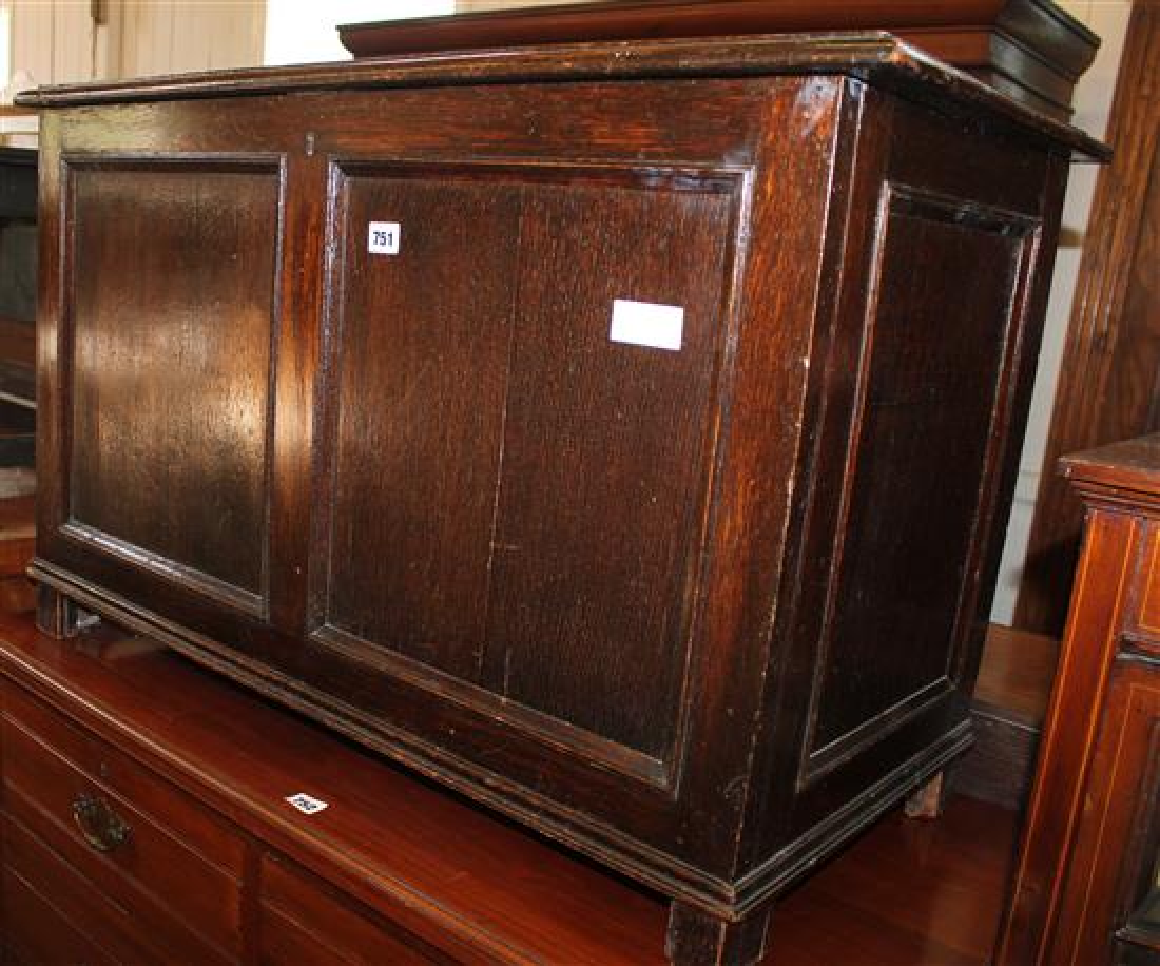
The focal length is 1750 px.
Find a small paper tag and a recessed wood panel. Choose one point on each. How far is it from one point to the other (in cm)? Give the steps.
Small paper tag: at (646, 323), depth ≈ 142.8 cm
Recessed wood panel: at (526, 435), depth ≈ 152.5 cm
Difference across the image ≈ 13.4 cm
Depth difference = 152.5 - 142.8 = 9.7 cm
Total distance = √(difference across the image² + depth difference²) = √(13.4² + 9.7²) = 16.5 cm
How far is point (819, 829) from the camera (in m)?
1.518
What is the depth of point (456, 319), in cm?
156.1
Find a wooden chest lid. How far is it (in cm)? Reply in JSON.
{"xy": [616, 66], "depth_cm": 138.9}
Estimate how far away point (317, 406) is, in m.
1.683
